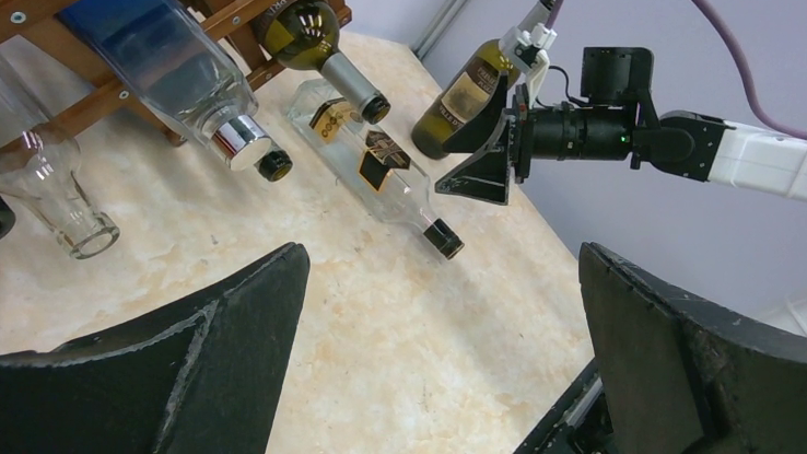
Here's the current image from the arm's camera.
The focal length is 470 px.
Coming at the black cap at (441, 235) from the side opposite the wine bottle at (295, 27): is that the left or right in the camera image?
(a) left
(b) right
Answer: (b)
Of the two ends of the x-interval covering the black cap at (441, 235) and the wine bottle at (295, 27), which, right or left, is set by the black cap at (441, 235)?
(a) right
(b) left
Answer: (a)
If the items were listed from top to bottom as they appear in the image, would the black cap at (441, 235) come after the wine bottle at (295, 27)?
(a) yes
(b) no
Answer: (a)
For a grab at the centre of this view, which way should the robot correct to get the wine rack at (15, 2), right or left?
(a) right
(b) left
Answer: (b)
